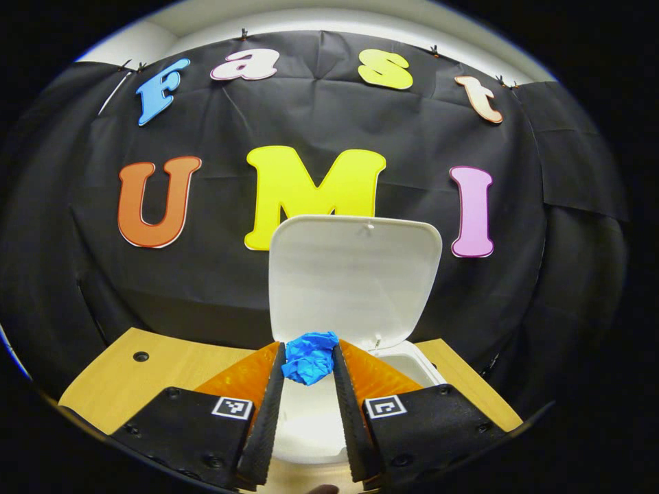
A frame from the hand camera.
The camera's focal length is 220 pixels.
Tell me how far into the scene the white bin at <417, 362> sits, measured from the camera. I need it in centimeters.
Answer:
22.9 cm
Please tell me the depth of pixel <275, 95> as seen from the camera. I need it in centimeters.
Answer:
45.3 cm
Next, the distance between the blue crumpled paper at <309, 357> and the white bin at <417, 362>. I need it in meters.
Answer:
0.188 m
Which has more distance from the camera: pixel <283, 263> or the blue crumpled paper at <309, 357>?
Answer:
pixel <283, 263>
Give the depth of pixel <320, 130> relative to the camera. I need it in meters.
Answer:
0.487 m
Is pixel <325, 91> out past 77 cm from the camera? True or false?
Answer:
false
